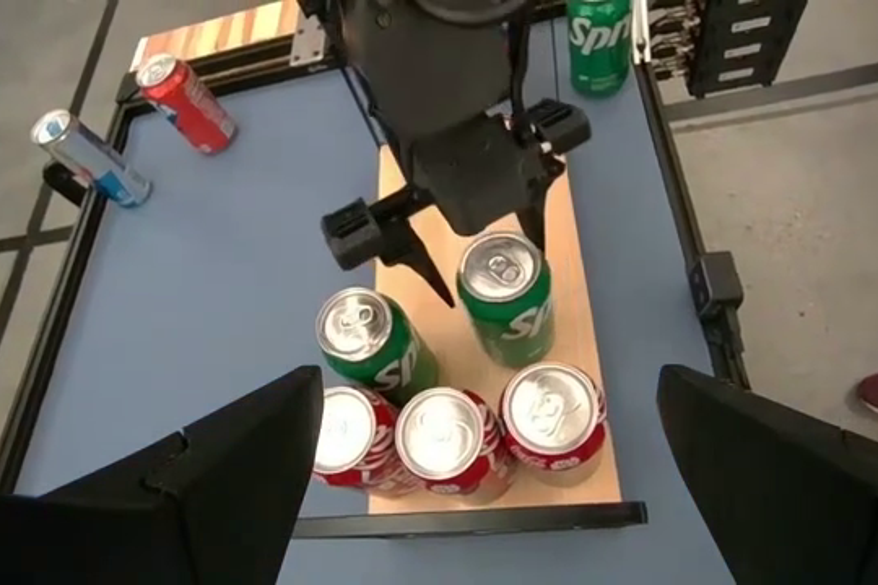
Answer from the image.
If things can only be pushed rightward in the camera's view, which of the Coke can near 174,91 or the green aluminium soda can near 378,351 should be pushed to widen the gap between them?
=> the green aluminium soda can
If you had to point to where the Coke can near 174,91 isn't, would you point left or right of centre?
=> right
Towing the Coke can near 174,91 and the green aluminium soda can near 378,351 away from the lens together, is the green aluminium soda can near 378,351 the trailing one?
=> yes
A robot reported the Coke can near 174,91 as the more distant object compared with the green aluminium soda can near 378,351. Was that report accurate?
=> yes
